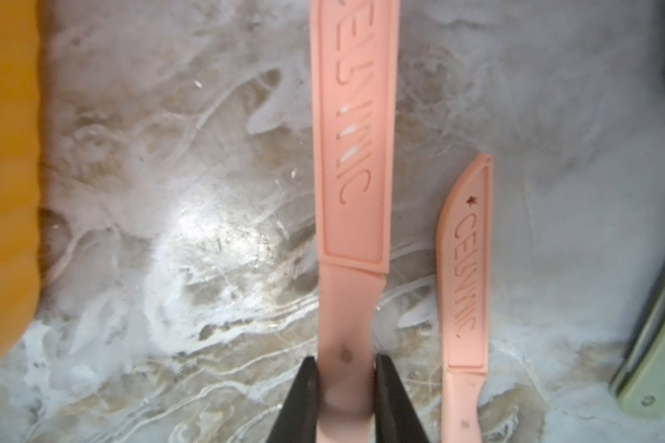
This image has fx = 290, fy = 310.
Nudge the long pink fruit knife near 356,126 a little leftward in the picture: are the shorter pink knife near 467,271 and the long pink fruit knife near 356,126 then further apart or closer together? further apart
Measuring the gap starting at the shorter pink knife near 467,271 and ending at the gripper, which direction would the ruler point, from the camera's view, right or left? left
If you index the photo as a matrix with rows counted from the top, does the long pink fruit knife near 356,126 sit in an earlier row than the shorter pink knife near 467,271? yes
